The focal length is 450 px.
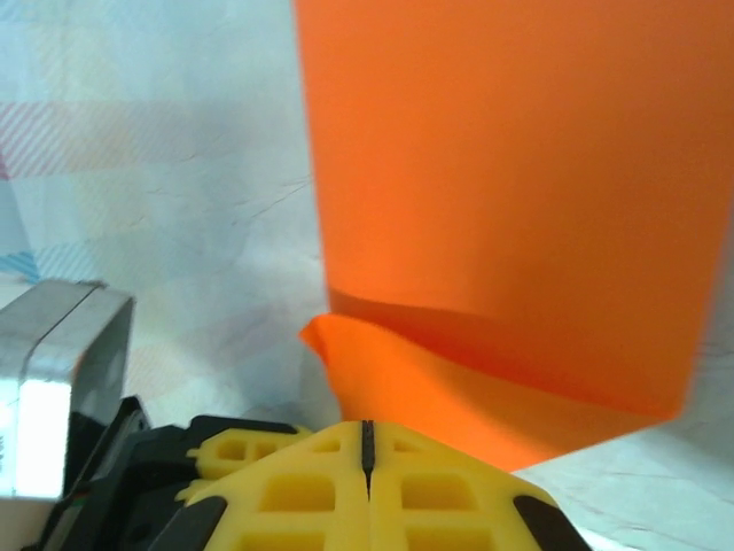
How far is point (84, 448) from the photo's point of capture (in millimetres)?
126

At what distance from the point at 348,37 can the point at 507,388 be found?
96mm

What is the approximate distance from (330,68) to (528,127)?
0.059 meters

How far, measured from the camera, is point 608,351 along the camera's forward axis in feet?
0.296

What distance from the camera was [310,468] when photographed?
0.070 meters

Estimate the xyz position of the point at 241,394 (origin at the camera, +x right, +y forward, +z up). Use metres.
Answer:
(-0.058, 0.217, -0.057)

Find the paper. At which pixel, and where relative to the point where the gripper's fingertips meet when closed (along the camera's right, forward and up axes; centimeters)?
(506, 194), offset (3.0, 0.4, 5.3)

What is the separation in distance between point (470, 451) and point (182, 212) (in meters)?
0.163

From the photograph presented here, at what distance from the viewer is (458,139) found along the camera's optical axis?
0.101 metres

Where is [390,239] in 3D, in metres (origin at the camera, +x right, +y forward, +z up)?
(0.008, 0.123, 0.010)

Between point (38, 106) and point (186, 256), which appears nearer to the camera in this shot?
point (186, 256)

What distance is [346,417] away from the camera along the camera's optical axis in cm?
15.7

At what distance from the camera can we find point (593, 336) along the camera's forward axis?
0.092m

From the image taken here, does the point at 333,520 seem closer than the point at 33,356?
Yes

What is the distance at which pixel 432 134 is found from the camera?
0.105 meters

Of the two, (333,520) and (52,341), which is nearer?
(333,520)

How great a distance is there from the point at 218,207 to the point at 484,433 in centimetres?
13.3

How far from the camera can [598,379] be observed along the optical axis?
0.306ft
